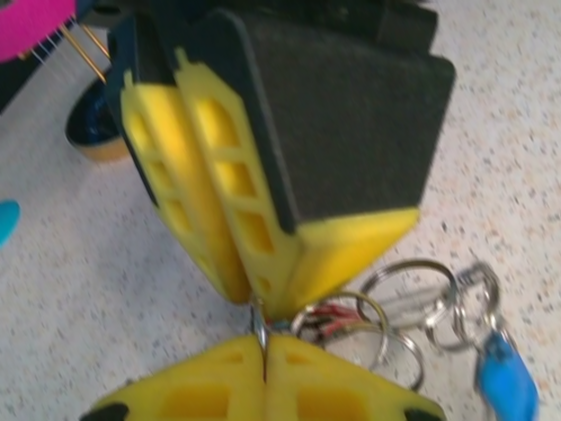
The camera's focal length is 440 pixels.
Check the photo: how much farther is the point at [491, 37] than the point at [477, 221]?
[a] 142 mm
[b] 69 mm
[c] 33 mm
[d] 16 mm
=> b
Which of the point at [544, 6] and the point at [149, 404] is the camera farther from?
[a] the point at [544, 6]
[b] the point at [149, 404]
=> a
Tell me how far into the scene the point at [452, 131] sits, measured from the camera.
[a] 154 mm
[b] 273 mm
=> b
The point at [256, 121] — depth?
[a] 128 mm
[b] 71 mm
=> b
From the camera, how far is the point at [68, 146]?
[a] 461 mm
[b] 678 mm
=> a
